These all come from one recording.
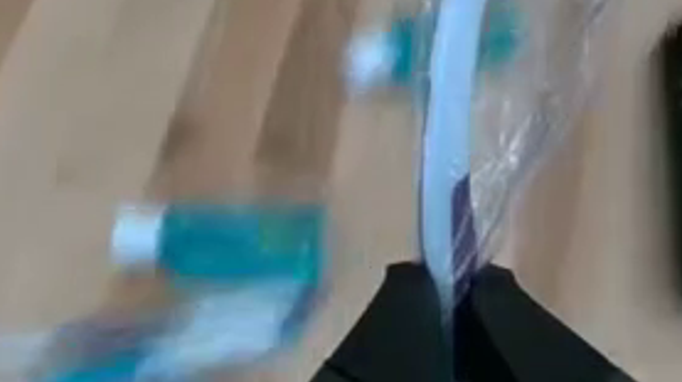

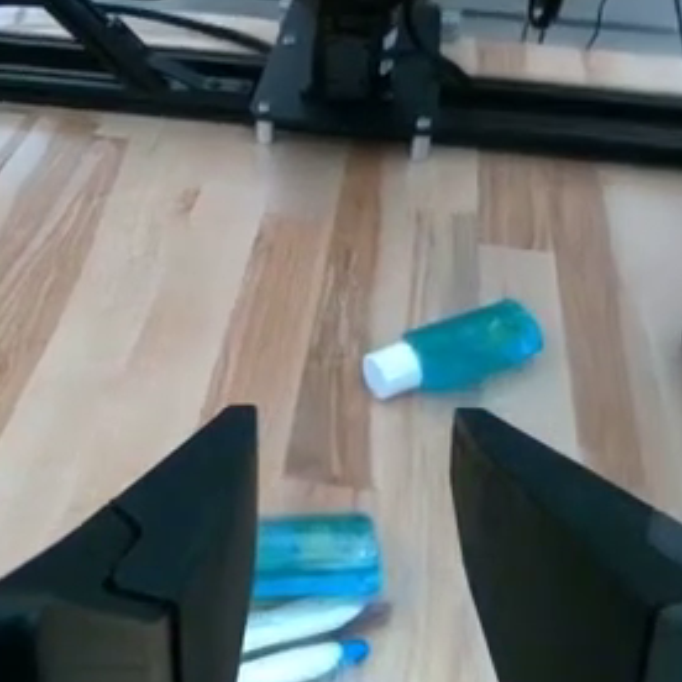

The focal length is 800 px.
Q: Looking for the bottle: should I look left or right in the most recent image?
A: right
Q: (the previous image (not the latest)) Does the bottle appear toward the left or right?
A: left
